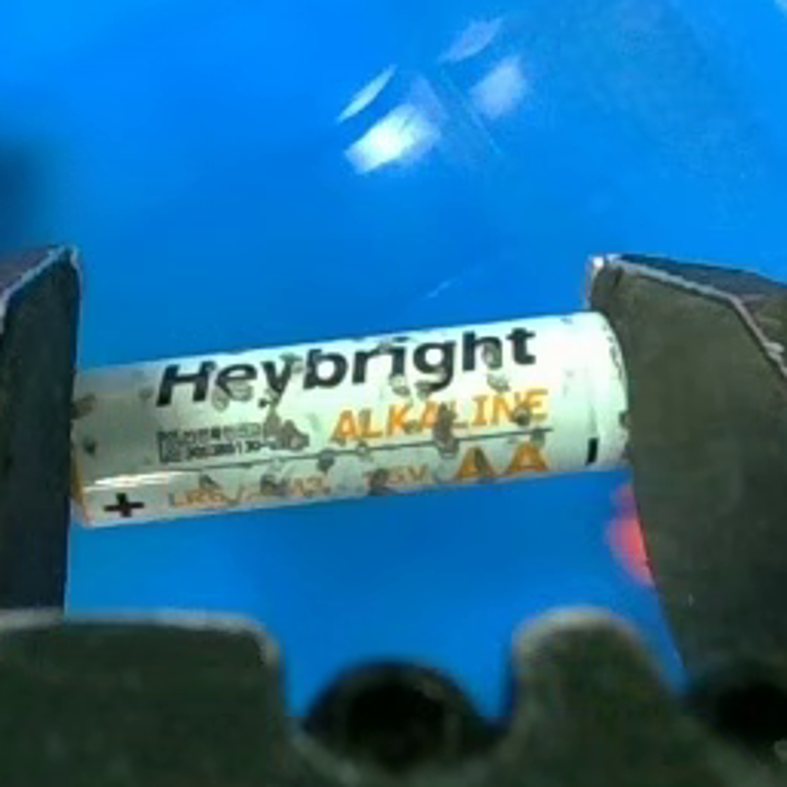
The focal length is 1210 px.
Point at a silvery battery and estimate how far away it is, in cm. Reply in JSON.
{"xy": [344, 417], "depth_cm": 10.2}
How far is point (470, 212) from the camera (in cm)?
16.8
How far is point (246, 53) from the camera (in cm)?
17.1
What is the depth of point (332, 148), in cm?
16.9
